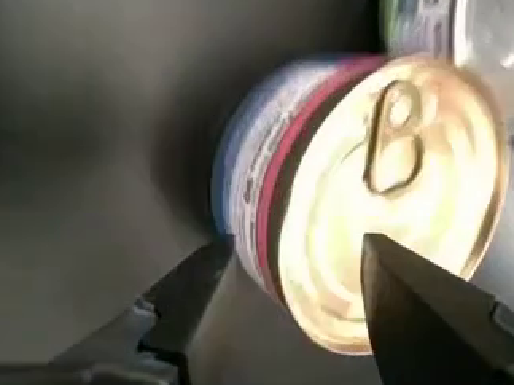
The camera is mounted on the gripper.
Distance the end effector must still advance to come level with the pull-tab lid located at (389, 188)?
1.1 inches
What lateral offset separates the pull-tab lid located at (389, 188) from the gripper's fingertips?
right: 1.0 inches
